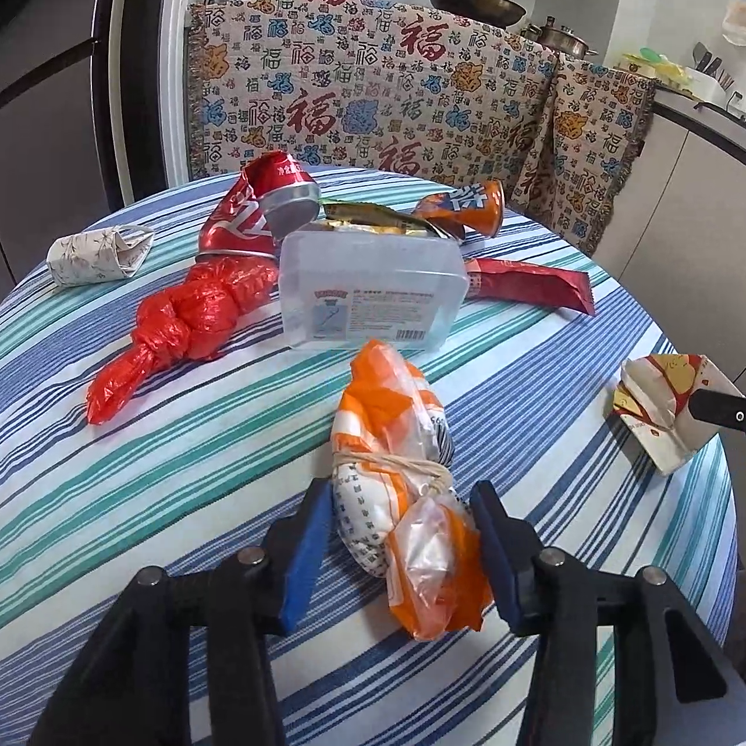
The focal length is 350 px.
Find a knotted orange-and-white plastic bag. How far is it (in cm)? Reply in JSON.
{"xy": [405, 526], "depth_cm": 9.8}
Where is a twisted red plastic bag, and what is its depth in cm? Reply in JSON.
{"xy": [188, 319], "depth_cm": 15.0}
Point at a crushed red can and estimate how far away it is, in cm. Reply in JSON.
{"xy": [272, 198], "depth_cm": 16.9}
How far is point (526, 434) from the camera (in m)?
0.175
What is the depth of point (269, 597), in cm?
6.2
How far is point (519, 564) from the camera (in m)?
0.072
